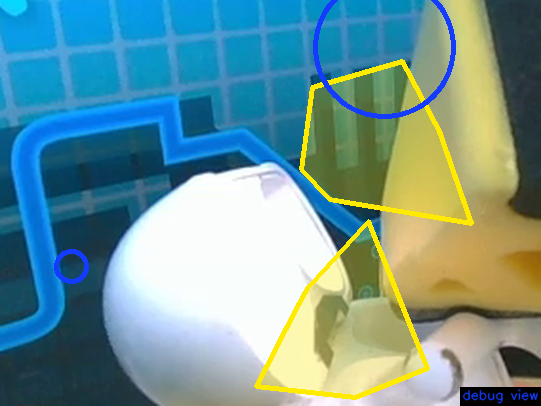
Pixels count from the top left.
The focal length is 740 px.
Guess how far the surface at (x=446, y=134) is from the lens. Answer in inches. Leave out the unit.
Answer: 2.5
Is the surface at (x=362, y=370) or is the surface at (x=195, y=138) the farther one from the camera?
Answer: surface at (x=195, y=138)
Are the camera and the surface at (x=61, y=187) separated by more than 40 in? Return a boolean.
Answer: false
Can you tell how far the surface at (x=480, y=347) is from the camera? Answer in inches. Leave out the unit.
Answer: 2.8
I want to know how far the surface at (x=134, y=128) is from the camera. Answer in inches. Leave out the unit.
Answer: 21.8
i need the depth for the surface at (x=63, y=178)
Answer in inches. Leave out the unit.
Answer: 21.2
